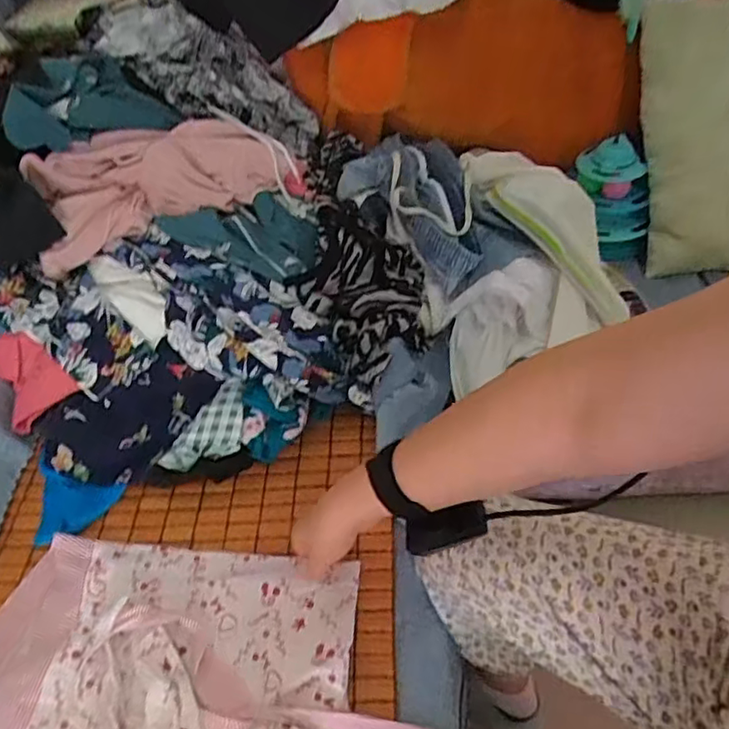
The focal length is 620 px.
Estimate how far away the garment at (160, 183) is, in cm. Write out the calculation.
Edges: (52, 245), (299, 176)
Physical size: about 35.0 cm
Apparent size = sqrt((299 - 52)^2 + (245 - 176)^2) = 256 px
Depth = focal length * physical size / apparent size = 620 * 35.0 / 256 = 84.8 cm
